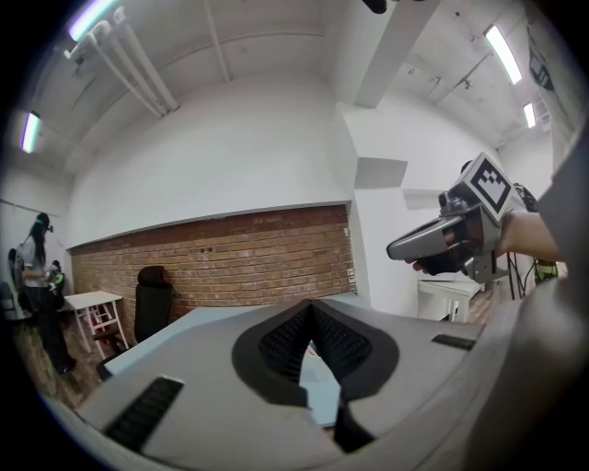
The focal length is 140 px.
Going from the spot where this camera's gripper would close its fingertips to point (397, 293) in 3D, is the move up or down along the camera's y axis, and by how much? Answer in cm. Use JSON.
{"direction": "down", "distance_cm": 34.9}

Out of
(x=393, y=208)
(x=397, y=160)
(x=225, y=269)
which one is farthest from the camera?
(x=225, y=269)

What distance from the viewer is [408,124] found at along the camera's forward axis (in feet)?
3.434

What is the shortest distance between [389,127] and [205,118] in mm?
1489

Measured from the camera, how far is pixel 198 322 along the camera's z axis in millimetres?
611

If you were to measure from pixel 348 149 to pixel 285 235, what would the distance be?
693 millimetres

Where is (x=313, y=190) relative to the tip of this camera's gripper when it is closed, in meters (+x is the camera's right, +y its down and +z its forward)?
(0.081, -0.320, 0.751)

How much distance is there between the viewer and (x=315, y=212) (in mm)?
977

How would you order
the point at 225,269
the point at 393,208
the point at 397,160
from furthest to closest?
the point at 225,269, the point at 393,208, the point at 397,160

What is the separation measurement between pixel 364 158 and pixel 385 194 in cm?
30.1

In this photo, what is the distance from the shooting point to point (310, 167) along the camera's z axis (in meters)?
0.879

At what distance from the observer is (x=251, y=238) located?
3.056 feet

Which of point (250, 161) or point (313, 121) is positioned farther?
point (313, 121)

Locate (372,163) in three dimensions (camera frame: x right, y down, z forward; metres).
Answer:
(0.425, -0.406, 0.707)

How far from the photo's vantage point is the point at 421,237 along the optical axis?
0.131 meters

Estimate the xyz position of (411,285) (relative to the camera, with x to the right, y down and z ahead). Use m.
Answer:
(0.770, 0.365, 0.764)

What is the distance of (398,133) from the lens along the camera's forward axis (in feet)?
3.271

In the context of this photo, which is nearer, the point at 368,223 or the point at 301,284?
the point at 368,223

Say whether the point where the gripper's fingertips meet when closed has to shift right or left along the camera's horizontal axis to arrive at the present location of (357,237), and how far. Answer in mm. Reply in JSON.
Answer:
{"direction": "right", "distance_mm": 372}

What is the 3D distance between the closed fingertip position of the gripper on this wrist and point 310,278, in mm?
858

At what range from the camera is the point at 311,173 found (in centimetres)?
87.5

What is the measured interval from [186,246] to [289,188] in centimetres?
89.2

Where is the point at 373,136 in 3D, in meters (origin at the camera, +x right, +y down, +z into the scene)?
(0.460, -0.601, 0.704)

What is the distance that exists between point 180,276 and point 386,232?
4.974 ft

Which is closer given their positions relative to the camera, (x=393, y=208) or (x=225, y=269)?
(x=393, y=208)

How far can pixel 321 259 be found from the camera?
0.943m

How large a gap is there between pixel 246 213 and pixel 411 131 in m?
1.843
